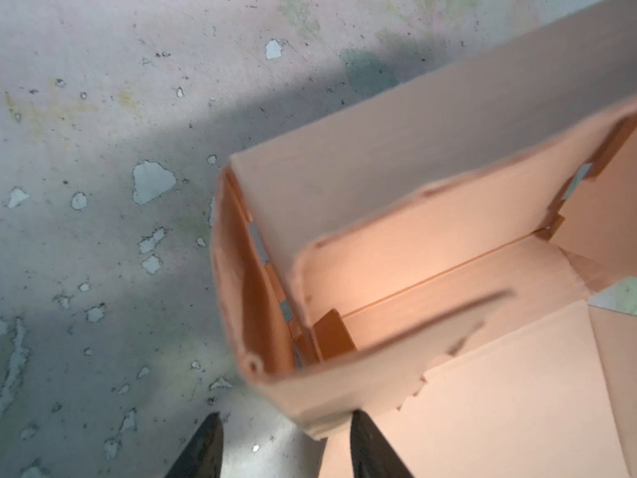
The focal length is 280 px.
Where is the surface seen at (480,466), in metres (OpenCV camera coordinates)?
(0.088, 0.116, 0.155)

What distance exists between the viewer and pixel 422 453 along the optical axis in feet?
0.484

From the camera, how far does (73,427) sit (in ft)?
0.325

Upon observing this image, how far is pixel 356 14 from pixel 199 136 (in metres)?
0.132

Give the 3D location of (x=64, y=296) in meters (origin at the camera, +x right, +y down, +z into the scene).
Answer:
(-0.111, 0.023, 0.107)

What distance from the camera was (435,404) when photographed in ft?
0.514

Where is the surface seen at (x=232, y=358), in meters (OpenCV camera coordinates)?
(-0.042, 0.055, 0.128)

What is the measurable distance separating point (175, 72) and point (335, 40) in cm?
10.0

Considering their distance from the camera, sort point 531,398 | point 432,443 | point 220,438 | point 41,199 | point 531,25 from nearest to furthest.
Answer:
point 220,438 < point 41,199 < point 432,443 < point 531,398 < point 531,25

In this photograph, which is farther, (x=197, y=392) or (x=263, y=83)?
(x=263, y=83)

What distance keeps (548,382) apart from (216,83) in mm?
249

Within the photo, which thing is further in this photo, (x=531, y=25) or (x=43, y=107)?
(x=531, y=25)

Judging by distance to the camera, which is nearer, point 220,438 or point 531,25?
point 220,438

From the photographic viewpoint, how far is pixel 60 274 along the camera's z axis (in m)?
0.108

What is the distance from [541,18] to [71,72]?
1.130ft

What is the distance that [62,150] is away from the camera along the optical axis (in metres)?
0.117

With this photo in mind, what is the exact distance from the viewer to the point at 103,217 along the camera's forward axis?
0.118m

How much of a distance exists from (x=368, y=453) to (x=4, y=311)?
148 millimetres

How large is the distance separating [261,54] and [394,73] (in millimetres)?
90

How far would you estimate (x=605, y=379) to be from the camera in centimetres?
18.3

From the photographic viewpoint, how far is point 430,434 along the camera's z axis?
15.1 centimetres

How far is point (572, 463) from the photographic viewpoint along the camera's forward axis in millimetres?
167

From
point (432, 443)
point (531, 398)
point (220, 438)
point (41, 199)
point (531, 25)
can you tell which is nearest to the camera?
point (220, 438)
